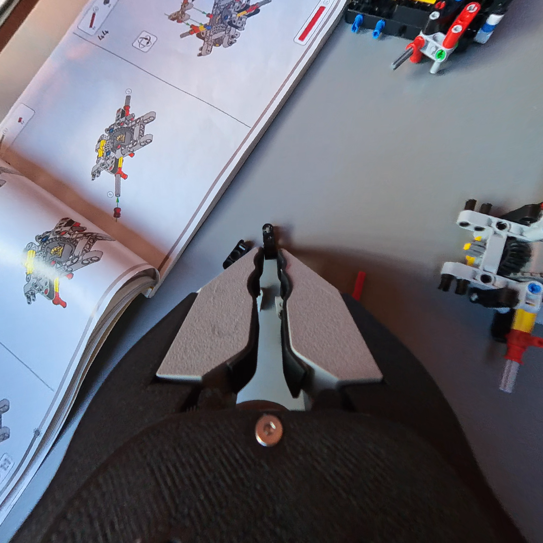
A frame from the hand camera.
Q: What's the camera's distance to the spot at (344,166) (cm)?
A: Approx. 15.8 cm
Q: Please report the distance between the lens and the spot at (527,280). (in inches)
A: Approx. 4.7 in
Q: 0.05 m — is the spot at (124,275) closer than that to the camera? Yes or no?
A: No
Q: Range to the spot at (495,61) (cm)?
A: Approx. 15.4 cm
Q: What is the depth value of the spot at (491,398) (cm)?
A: Approx. 13.2 cm
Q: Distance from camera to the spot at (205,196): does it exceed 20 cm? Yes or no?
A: No
